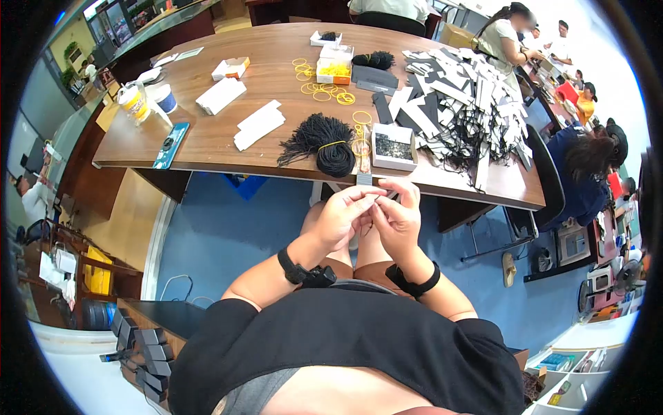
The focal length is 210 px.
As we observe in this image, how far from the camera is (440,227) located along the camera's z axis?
3.916 ft

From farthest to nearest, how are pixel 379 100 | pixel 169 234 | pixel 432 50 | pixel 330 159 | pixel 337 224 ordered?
pixel 169 234 → pixel 432 50 → pixel 379 100 → pixel 330 159 → pixel 337 224

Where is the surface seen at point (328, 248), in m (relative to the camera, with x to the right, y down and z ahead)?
(-0.004, 0.075, 0.329)

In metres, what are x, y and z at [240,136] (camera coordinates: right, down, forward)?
(-0.218, -0.154, 0.465)

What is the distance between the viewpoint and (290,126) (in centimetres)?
48.8

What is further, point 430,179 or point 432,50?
point 432,50

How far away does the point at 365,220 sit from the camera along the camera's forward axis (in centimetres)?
36.2

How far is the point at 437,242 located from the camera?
1178 millimetres

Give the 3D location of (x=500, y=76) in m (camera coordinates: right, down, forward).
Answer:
(0.722, -0.528, 0.572)

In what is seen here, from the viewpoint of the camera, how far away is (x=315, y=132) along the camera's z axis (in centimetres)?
44.6

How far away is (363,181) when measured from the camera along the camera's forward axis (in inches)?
16.98

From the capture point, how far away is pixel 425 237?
1.198 m

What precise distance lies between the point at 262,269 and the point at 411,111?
0.499m

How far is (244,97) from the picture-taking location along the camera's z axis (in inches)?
21.33

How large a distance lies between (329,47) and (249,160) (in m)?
0.498

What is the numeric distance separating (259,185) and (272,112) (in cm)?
65.6

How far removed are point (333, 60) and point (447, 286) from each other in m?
0.691

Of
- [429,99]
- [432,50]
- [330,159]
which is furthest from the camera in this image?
[432,50]

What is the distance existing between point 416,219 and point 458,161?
289 mm

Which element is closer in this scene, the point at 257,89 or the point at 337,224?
the point at 337,224

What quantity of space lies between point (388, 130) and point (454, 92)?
8.85 inches

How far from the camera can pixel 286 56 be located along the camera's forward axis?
2.052ft

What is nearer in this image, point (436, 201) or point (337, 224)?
point (337, 224)
